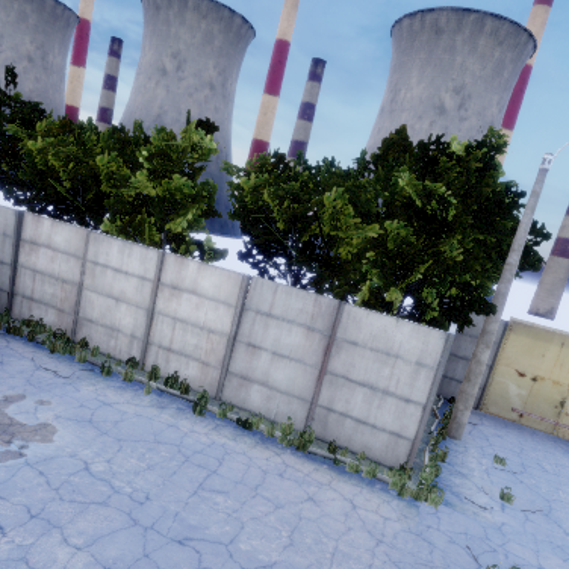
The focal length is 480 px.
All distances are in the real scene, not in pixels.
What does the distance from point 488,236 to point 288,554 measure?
1310 centimetres

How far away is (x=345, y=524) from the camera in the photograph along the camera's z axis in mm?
9139

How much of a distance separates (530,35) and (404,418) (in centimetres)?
9124

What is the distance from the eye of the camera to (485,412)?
19.3m

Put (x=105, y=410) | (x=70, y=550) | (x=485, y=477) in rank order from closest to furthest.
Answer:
(x=70, y=550) → (x=105, y=410) → (x=485, y=477)

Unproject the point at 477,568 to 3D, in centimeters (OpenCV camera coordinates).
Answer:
(360, 534, 880)

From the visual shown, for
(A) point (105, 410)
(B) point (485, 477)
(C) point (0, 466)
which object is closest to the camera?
(C) point (0, 466)

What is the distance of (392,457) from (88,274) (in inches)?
416

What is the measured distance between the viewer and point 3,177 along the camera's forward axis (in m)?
23.8

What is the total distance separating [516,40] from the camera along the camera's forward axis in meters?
82.7

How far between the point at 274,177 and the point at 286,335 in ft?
19.4

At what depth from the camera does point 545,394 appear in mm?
18624

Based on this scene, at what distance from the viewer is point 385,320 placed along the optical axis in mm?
12086

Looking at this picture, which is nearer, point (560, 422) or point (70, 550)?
point (70, 550)

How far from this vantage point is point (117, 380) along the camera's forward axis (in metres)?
13.4

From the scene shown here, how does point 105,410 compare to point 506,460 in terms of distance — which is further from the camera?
point 506,460

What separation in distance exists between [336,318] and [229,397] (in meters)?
3.88

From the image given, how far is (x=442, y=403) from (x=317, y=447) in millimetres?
8807

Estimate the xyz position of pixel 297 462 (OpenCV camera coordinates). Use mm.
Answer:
(290, 4254, 11190)

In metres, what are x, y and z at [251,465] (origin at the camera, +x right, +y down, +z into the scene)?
(-0.74, 4.08, 10.51)

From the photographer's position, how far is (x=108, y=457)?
9367mm

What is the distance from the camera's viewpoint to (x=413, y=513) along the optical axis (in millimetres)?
10183

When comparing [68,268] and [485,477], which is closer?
[485,477]
